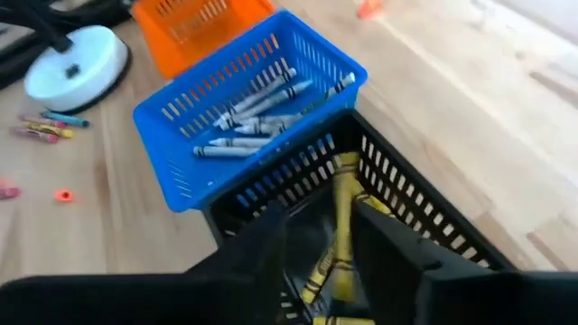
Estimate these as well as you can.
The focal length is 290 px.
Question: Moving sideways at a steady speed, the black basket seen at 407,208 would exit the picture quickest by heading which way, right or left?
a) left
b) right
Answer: b) right

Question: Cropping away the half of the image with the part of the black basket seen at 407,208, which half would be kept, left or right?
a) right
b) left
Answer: b) left

